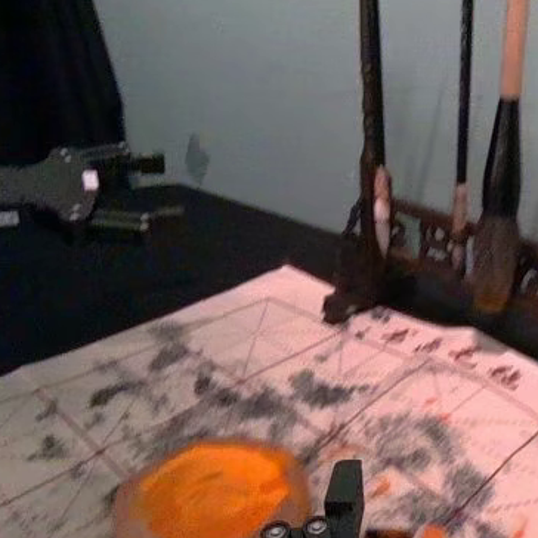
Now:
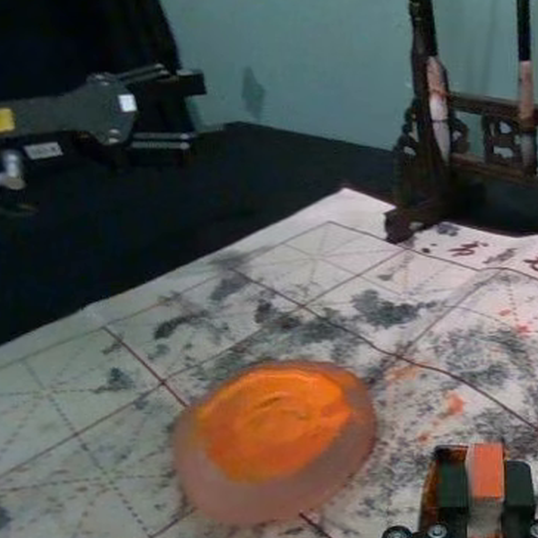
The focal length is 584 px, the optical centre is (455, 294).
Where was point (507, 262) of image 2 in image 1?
[434, 352]
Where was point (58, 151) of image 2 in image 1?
[15, 220]
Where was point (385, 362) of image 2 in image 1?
[319, 442]
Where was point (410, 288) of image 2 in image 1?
[344, 371]
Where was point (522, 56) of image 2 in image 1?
[459, 179]
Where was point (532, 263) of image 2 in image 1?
[457, 355]
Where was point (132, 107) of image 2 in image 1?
[94, 184]
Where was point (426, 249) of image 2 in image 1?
[361, 332]
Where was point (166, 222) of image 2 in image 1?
[102, 284]
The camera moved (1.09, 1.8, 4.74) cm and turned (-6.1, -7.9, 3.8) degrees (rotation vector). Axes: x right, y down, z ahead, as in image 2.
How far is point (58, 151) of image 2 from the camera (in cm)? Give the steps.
Same point in image 1: (15, 220)
Lens distortion: too large to triangulate
Depth by eye ~ 36.8 cm
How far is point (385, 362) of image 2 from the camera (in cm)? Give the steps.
Same point in image 1: (319, 442)
Lens distortion: small
With the camera's turn undone = (319, 442) rotated by (6.1, 7.9, -3.8) degrees = (411, 381)
Shift in x = 411 - 385 = 26 px
Pixels from centre = 411 - 455 = -44 px
Depth = (focal length * move right - pixels from centre * move ahead) / shift = (584 * 1.09 - (-44) * 4.74) / 26 = (636.56 - (-208.56)) / 26 = 845.12 / 26 = 32.5 cm
